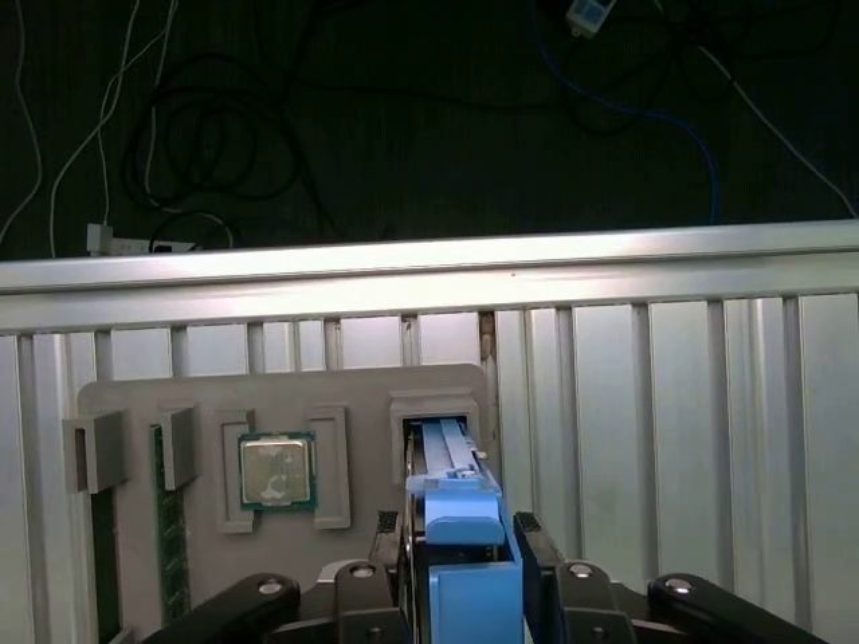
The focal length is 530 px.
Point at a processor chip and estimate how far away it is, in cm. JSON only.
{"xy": [278, 482], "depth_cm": 25.3}
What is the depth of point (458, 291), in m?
0.27
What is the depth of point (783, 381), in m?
0.28
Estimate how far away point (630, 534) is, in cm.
27.5
